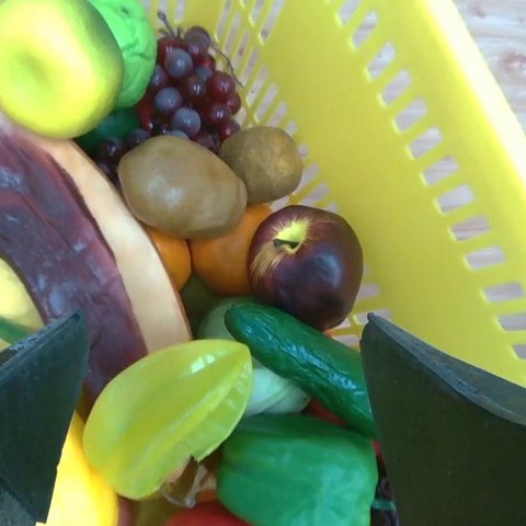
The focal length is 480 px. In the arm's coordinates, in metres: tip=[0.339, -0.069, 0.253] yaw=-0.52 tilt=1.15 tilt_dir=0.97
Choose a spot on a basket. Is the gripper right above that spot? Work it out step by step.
Basket: at (518, 293)
Going straight down, the gripper lands at: (190, 347)
Gap right in the picture: about 0.142 m
Gap up in the picture: about 0.022 m
Picture right, in the arm's axes = (cos(yaw), sin(yaw)) = (cos(-0.52), sin(-0.52)) = (0.868, -0.497)
Picture up, in the arm's axes = (-sin(yaw), cos(yaw)) = (0.497, 0.868)
Move = gap right * picture right + gap up * picture up = 0.142 * (0.868, -0.497) + 0.022 * (0.497, 0.868) = (0.134, -0.051) m
Target = tip + move = (0.339, -0.069) + (0.134, -0.051) = (0.473, -0.120) m
Length of the move = sqrt(0.134^2 + (-0.051)^2) = 0.143 m
Lined up (within 0.02 m)? 0.143 >= 0.02, so no
